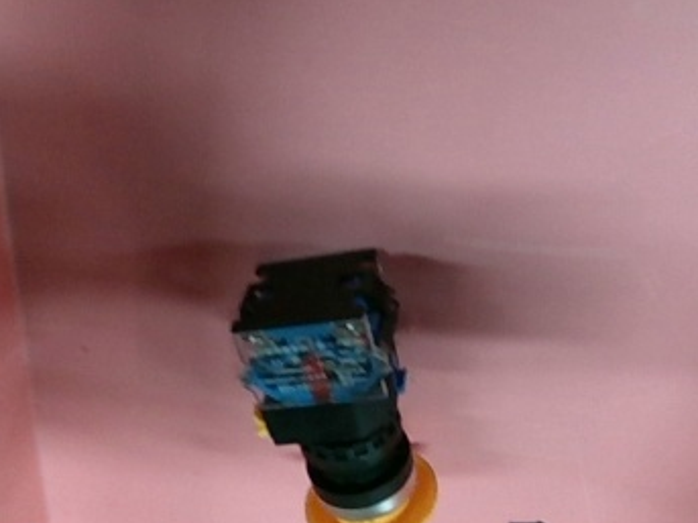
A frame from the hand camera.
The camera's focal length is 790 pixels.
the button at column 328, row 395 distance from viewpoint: 19.1 cm
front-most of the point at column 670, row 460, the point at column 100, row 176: the point at column 100, row 176
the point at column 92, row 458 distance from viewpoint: 26.6 cm
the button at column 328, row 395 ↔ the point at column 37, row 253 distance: 9.3 cm
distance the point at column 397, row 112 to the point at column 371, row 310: 4.7 cm
